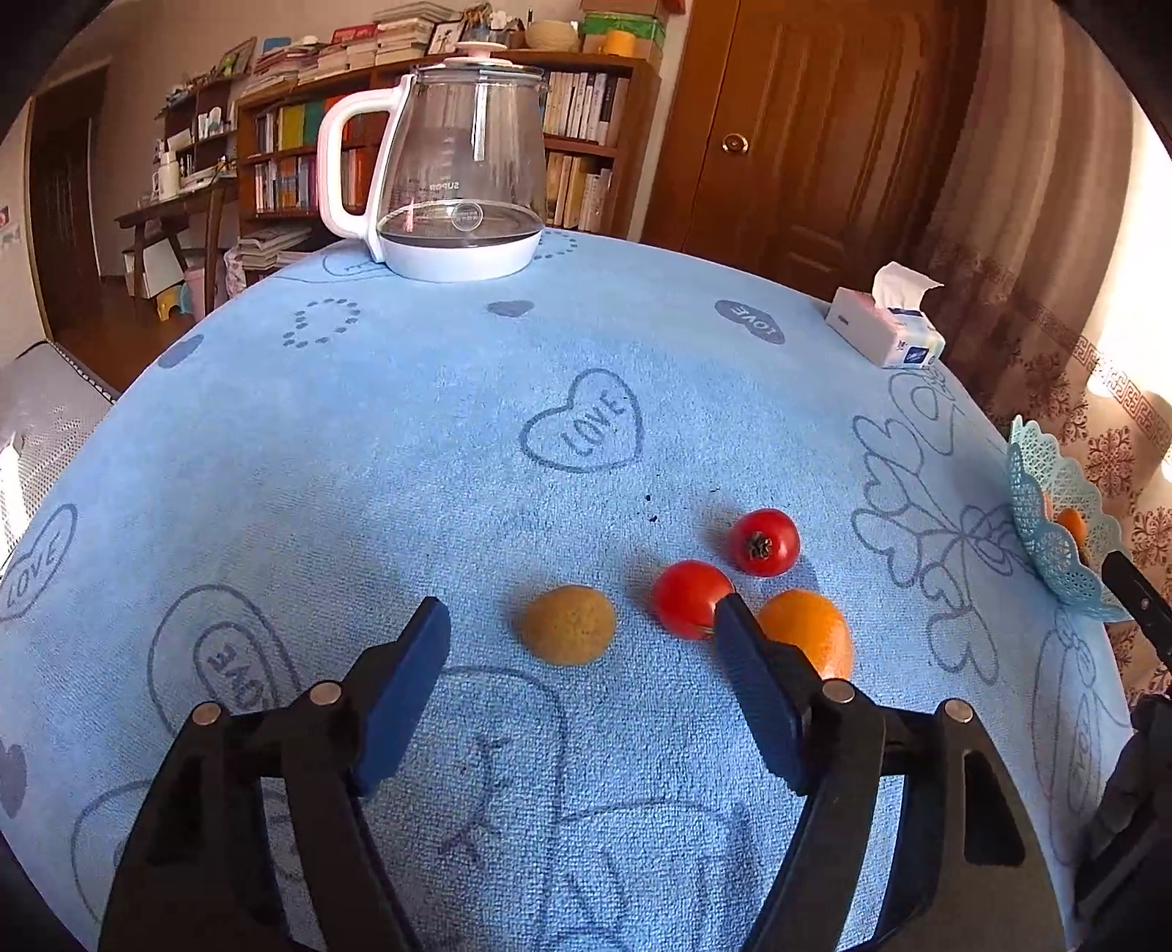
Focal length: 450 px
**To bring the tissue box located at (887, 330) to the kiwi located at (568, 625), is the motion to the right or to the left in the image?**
Left.

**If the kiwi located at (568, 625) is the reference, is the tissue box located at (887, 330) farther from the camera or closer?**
Farther.

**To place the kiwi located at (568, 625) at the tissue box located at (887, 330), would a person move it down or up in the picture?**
Up.

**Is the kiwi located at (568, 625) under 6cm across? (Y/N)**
Y.

